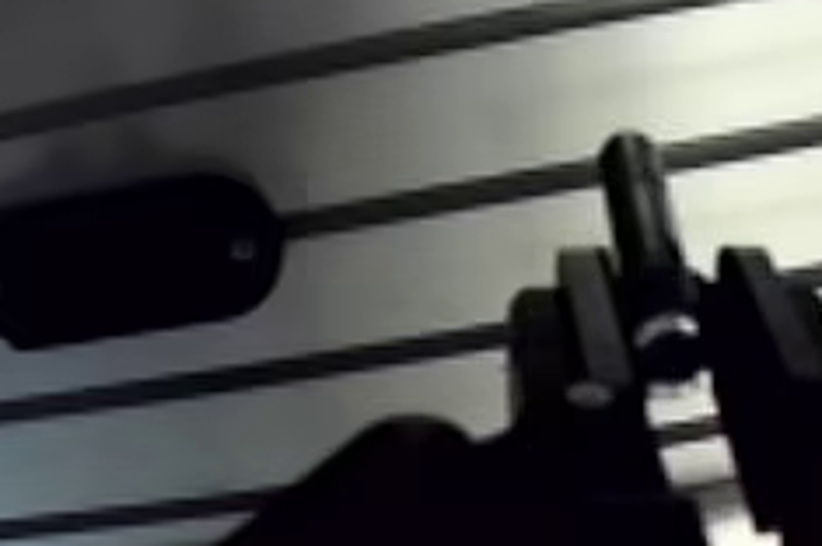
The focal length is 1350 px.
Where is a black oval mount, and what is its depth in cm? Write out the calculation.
Pixel: (127, 260)
Edges: (112, 191), (135, 332)
Span in the image = sqrt((135 - 112)^2 + (332 - 191)^2) = 143 px
Actual span ≈ 4.4 cm
Depth = focal length * actual span / span in the image = 1350 * 4.4 / 143 = 41.5 cm
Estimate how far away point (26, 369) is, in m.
0.431
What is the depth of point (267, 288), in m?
0.405
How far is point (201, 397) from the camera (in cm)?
43.5
